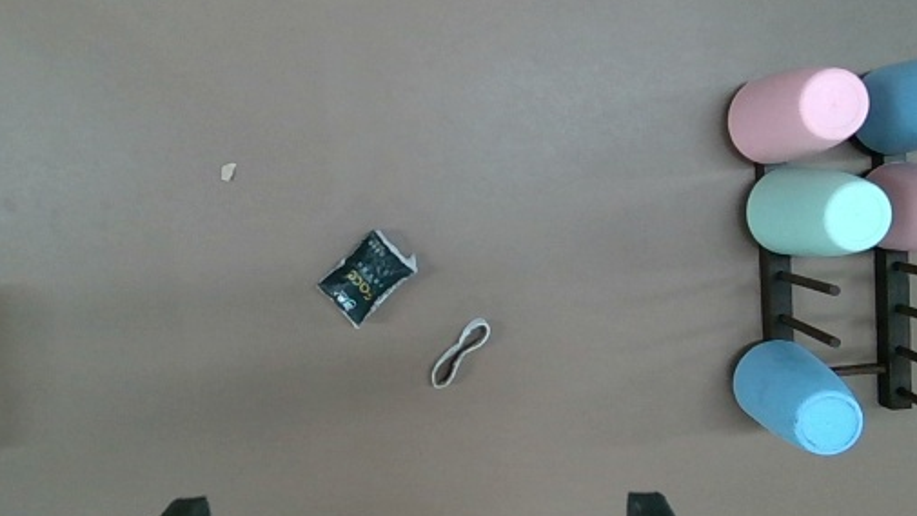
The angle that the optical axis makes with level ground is 83°.
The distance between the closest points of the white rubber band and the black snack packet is 7.5 cm.
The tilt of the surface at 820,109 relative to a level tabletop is 8°.
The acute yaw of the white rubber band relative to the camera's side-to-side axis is 49°.
